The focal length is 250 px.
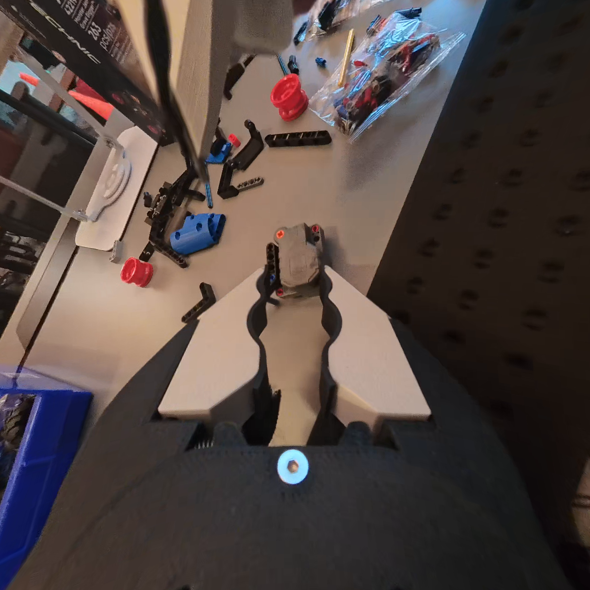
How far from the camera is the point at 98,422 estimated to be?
6.0cm

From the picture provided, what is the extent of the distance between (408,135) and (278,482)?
21.4 centimetres

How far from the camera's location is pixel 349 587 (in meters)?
0.036

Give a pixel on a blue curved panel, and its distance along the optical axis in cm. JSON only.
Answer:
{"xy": [198, 233], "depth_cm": 24.4}

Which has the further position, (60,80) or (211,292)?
(60,80)

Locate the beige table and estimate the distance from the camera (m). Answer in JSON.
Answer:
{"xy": [319, 191], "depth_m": 0.202}

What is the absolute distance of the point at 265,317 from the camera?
10.9 cm

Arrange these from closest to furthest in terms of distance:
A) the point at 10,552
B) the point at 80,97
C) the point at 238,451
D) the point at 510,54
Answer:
the point at 238,451 → the point at 510,54 → the point at 10,552 → the point at 80,97

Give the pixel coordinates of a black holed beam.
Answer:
(272, 261)

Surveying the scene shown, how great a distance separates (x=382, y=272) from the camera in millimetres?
146

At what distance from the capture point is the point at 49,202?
1.143 feet

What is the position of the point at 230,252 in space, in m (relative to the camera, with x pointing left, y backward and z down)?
(0.062, -0.237, -0.041)

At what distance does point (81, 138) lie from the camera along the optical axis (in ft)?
3.595

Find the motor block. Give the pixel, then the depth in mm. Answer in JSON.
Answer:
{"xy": [298, 258], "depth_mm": 156}

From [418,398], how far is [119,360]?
31.8 cm

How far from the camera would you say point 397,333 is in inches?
3.43

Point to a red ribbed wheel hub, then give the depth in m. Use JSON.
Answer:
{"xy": [136, 271], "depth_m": 0.277}

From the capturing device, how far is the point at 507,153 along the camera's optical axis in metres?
0.124

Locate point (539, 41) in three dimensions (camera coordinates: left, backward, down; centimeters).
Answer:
(-12.9, -13.0, -13.4)

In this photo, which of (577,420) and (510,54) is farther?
(510,54)

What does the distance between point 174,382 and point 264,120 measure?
286 mm

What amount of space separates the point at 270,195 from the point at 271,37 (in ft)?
0.394
